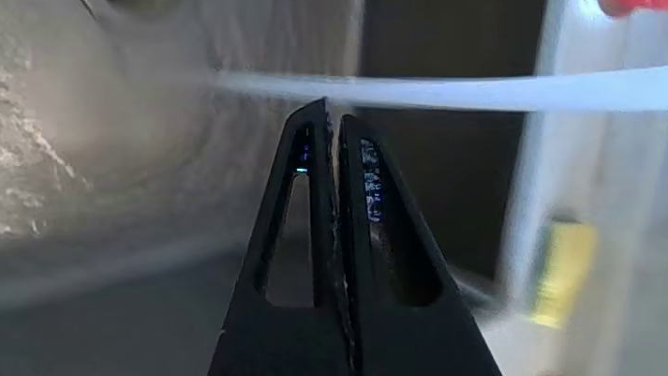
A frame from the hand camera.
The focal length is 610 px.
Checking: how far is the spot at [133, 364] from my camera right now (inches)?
17.2 inches
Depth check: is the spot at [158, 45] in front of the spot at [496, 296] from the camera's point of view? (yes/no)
yes
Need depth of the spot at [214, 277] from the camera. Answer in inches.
21.8 inches
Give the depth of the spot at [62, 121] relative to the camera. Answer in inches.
17.7 inches
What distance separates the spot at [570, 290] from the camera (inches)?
23.0 inches
